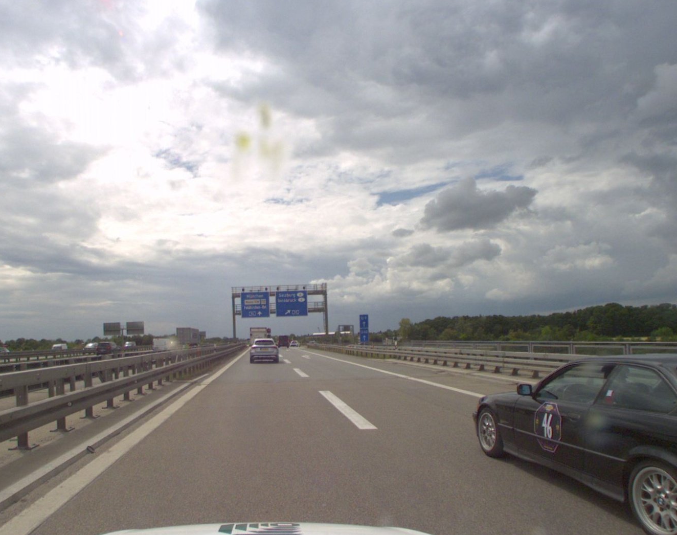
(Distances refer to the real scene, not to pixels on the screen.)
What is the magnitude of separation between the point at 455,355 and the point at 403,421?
14733mm

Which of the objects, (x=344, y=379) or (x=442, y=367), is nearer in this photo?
(x=344, y=379)

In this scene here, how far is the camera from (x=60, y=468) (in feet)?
16.6

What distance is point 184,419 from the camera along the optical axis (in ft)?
28.8

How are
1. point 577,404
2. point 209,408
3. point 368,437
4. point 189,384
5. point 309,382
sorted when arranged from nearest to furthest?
point 577,404 < point 368,437 < point 209,408 < point 189,384 < point 309,382

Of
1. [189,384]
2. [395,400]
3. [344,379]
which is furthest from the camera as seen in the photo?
[344,379]

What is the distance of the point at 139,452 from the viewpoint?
19.8 feet

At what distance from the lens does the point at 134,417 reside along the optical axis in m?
8.61

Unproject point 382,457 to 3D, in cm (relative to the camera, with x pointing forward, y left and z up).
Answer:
(617, -55, -235)

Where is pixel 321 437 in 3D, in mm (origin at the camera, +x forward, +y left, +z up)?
(7281, 249, -2524)

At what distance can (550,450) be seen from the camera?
5.21 m

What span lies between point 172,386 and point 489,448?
1036 centimetres

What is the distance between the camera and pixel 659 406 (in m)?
4.33

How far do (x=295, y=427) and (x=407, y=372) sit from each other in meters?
14.0

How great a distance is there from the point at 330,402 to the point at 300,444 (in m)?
4.78

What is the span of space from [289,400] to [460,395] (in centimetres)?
440

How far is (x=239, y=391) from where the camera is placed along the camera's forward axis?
13631 mm

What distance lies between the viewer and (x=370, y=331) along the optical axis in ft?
154

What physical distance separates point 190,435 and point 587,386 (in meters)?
5.41

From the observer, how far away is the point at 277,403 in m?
11.1

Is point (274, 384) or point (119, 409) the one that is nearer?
point (119, 409)

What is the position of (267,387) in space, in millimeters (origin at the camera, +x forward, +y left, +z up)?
(14640, 2155, -3607)

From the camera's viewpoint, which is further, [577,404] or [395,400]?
[395,400]
